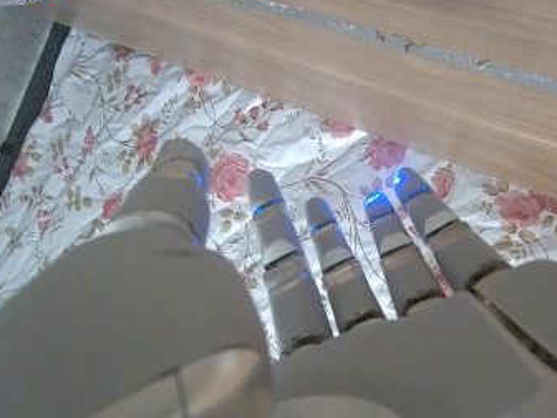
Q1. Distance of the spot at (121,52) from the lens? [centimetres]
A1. 82.7

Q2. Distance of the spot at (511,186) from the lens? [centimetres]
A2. 46.1

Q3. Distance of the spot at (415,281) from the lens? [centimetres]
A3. 10.3

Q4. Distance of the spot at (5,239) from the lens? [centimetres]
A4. 88.5

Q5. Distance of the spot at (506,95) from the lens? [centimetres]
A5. 28.0

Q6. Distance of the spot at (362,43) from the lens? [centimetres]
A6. 32.7

